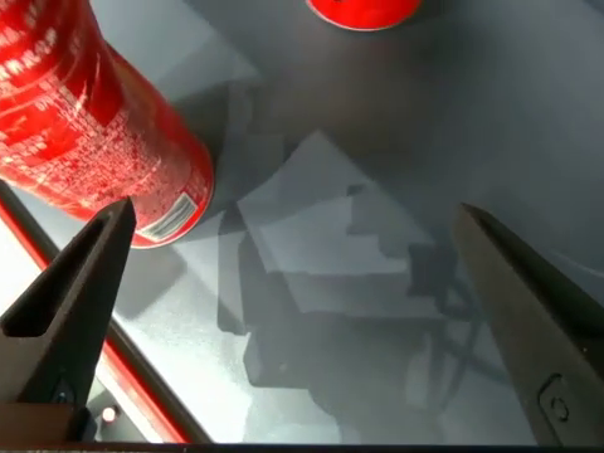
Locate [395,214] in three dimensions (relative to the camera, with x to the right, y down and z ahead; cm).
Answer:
(4.9, -0.6, 22.1)

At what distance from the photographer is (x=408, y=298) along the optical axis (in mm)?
210

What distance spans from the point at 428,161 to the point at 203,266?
0.435ft

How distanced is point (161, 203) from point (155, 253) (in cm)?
4.5

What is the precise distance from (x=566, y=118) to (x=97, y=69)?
0.238m

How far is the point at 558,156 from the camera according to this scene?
230 mm

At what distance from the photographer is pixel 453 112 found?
0.235 meters

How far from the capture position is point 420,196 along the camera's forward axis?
0.224 m

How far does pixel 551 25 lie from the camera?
24.8cm

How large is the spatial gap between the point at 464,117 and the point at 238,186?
0.131 m

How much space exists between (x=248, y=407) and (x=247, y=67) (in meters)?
0.184

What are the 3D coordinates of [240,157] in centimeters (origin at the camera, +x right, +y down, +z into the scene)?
(-3.4, -3.8, 22.3)

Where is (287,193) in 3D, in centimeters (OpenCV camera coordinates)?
(-0.8, -1.8, 22.0)

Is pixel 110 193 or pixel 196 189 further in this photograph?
pixel 196 189

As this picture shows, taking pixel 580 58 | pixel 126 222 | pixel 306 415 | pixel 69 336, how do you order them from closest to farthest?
pixel 69 336, pixel 126 222, pixel 306 415, pixel 580 58

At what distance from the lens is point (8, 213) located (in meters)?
0.203

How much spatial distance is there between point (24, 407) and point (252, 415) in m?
0.148

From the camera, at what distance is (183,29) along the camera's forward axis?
0.789 ft

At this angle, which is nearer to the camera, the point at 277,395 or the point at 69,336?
the point at 69,336

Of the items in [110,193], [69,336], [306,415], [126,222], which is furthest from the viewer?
[306,415]

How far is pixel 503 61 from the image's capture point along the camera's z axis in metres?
0.242

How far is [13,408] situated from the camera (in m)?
0.058
